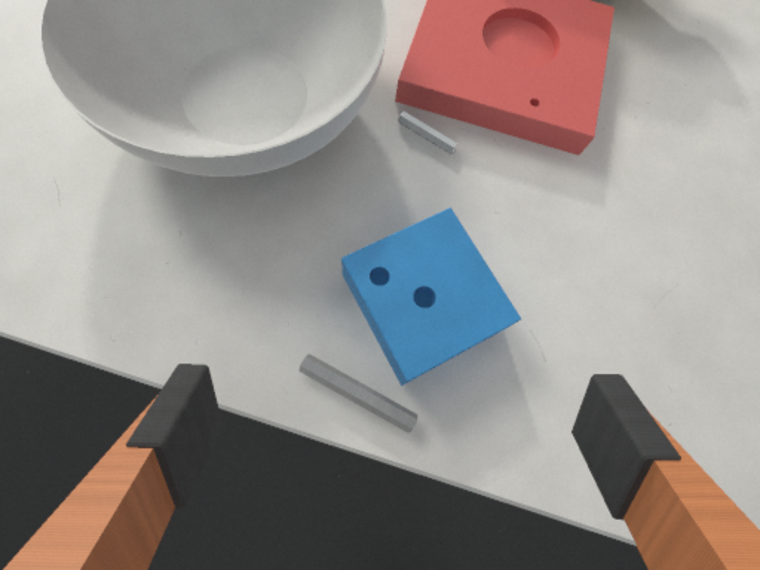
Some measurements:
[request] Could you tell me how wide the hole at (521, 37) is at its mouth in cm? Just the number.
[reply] 5.1
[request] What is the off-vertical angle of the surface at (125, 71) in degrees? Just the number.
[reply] 52
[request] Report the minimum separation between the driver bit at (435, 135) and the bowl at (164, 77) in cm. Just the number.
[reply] 3.1
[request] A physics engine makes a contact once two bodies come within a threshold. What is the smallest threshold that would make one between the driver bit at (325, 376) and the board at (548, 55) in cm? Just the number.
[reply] 17.0
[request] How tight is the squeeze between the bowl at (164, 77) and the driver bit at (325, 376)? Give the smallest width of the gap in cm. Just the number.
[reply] 9.4
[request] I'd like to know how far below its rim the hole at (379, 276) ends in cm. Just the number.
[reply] 0.9
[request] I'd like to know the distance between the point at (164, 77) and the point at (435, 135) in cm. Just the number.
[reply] 16.9
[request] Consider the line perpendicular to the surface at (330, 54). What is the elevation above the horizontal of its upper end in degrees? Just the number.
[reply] 56
